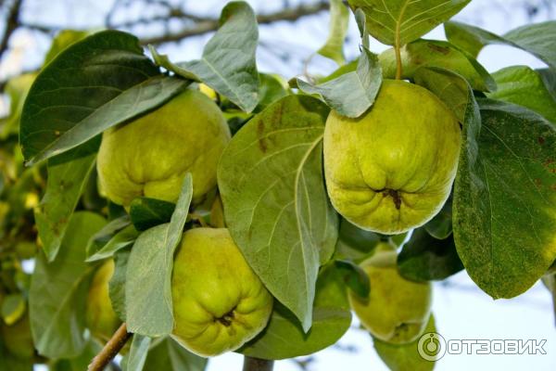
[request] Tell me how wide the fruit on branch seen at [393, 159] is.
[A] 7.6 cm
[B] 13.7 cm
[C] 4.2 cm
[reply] A
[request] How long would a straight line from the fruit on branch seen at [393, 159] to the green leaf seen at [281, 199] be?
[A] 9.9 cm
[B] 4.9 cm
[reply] A
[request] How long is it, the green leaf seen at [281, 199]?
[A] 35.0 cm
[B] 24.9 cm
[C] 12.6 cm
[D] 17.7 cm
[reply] C
